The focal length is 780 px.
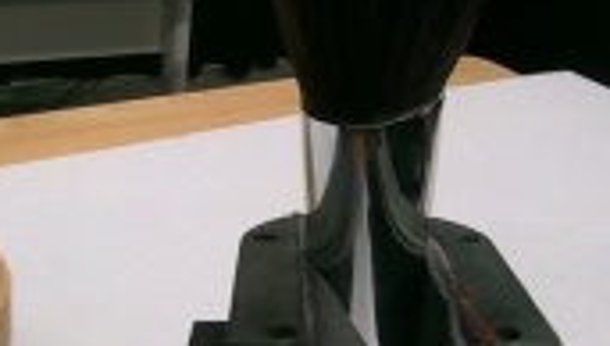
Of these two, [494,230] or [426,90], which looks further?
[494,230]

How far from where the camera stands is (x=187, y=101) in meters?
0.561

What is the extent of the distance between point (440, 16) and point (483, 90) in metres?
0.554

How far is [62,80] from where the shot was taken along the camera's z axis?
6.959 feet

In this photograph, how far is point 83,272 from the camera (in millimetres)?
330

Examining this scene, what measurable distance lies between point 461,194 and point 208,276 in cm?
17.7

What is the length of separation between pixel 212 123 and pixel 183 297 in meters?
0.222

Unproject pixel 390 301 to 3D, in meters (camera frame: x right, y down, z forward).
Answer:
(0.011, 0.016, 0.096)

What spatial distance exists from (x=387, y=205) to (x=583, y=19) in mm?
1485

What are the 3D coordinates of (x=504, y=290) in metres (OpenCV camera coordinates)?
(0.022, 0.013, 0.086)

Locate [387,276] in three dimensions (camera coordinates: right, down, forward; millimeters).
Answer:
(10, 13, 95)

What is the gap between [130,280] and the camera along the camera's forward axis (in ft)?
1.090

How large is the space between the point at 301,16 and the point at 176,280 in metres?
0.271

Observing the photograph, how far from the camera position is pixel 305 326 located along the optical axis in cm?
7.9

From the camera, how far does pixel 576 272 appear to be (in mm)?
394

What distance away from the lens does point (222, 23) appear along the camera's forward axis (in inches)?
82.38

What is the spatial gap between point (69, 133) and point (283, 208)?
16.2cm

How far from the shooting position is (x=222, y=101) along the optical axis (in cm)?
57.0

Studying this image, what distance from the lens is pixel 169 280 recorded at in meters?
0.337
